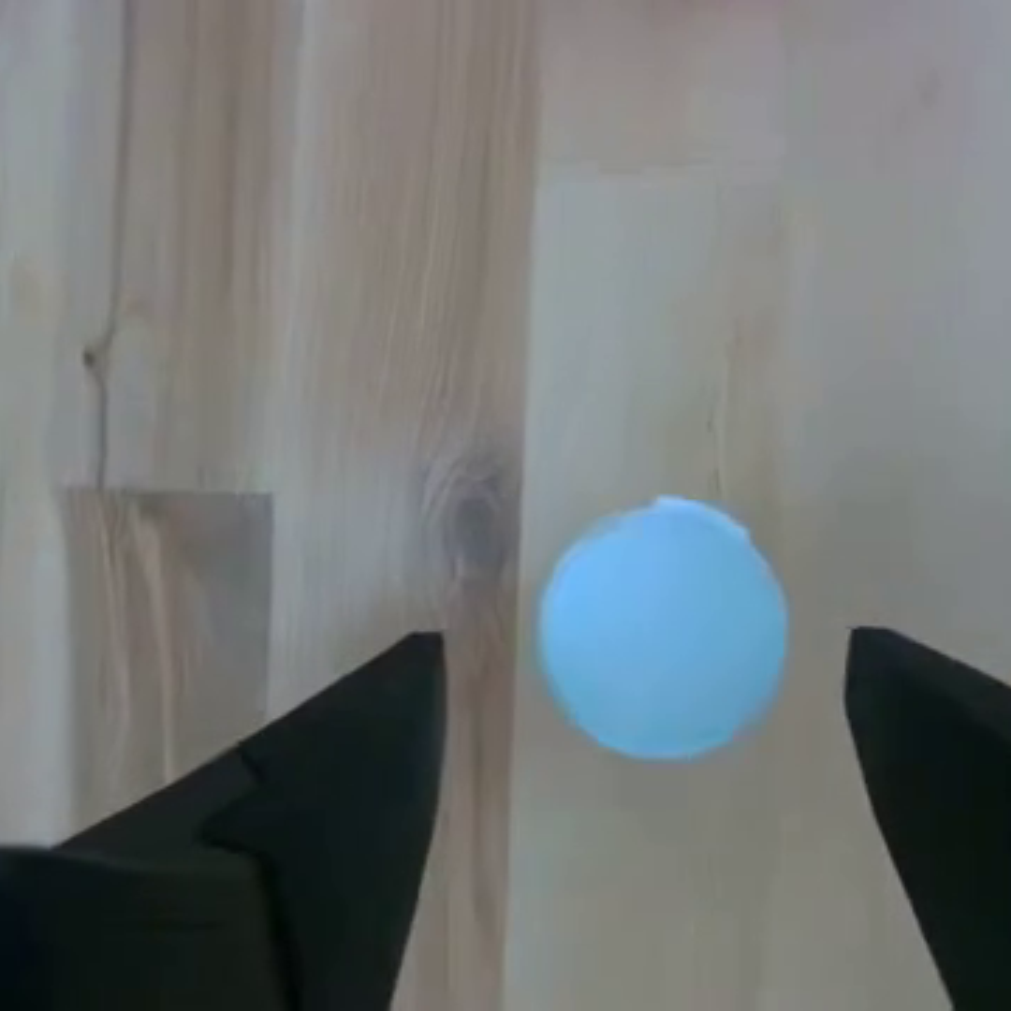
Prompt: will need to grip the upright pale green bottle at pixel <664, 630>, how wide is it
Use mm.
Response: Best guess: 26 mm.

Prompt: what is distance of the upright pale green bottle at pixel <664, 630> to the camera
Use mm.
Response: The camera is 95 mm from the upright pale green bottle at pixel <664, 630>.

